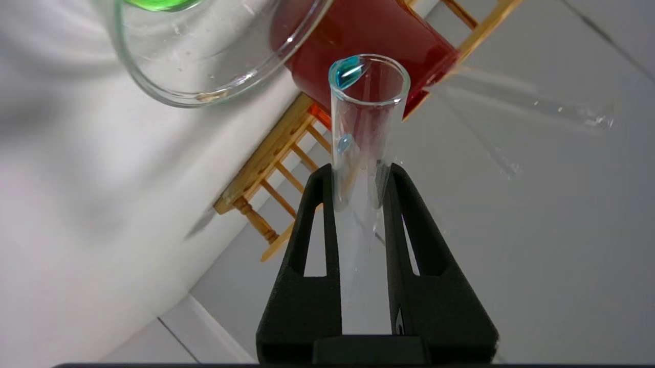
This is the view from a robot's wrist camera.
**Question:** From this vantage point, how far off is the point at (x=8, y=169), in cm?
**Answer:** ~12.7 centimeters.

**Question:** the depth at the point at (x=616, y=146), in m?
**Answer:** ~0.428 meters.

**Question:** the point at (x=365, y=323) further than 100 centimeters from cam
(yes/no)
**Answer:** No.

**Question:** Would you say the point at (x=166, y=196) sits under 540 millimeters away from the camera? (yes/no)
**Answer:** Yes.

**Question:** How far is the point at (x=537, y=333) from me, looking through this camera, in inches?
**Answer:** ~19.9 inches.

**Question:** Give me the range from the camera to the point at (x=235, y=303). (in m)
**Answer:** ~0.678 meters.

